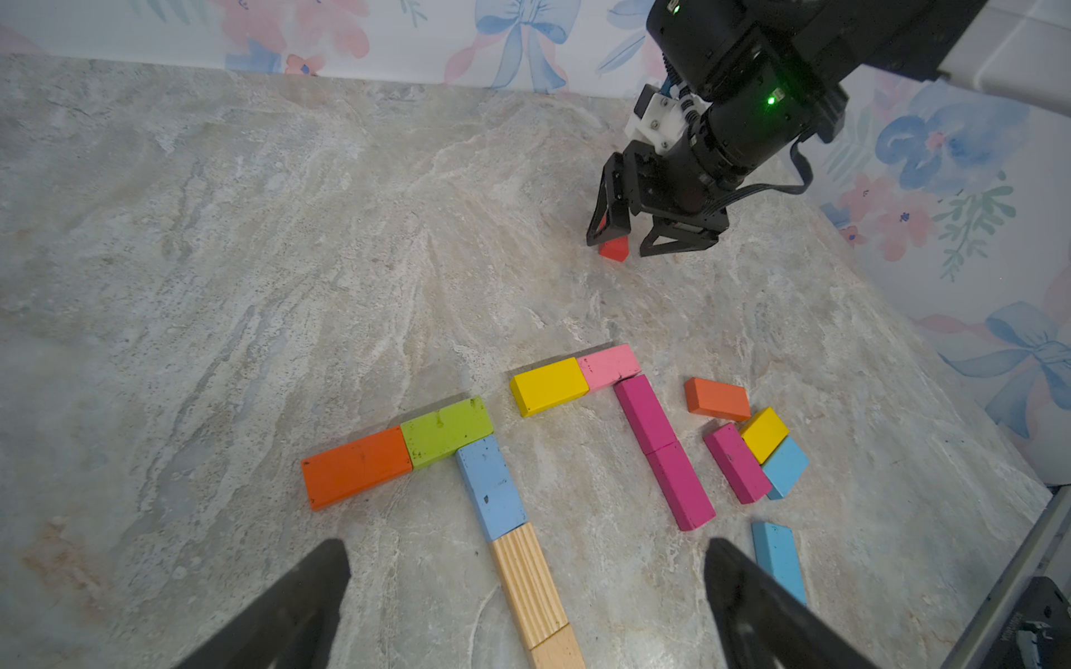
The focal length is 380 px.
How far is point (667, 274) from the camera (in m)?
0.42
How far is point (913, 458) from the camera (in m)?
0.41
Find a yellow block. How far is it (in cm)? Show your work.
Position in the image: (552, 384)
Edges: (515, 398), (582, 374)
Size in the image = √((582 − 515)² + (398 − 374)²) = 71 px
Real size ≈ 6.0 cm
Distance from the camera = focal length × real size / size in the image = 380 × 6.0 / 71 = 32.1 cm
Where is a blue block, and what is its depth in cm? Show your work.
Position in the image: (485, 472)
Edges: (469, 496), (512, 480)
Size in the image = √((512 − 469)² + (496 − 480)²) = 46 px
Real size ≈ 2.9 cm
Distance from the camera = focal length × real size / size in the image = 380 × 2.9 / 46 = 24.0 cm
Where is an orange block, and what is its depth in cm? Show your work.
Position in the image: (358, 465)
Edges: (346, 444), (364, 489)
Size in the image = √((364 − 346)² + (489 − 444)²) = 48 px
Real size ≈ 2.9 cm
Distance from the camera = focal length × real size / size in the image = 380 × 2.9 / 48 = 23.0 cm
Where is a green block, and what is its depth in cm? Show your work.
Position in the image: (444, 430)
Edges: (406, 447), (488, 416)
Size in the image = √((488 − 406)² + (447 − 416)²) = 88 px
Real size ≈ 5.7 cm
Distance from the camera = focal length × real size / size in the image = 380 × 5.7 / 88 = 24.6 cm
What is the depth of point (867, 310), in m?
0.51
